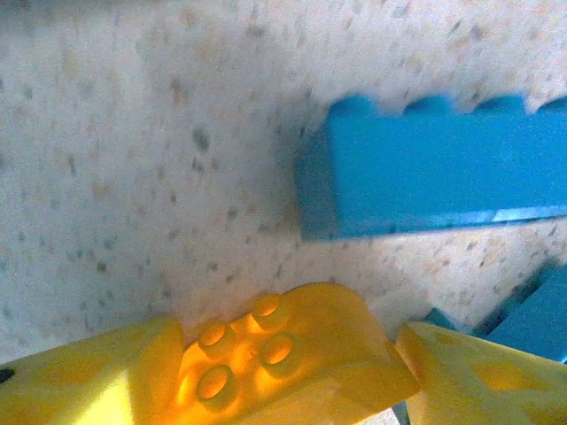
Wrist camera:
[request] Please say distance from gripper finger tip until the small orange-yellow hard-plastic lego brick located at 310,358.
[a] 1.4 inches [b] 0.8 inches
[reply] b
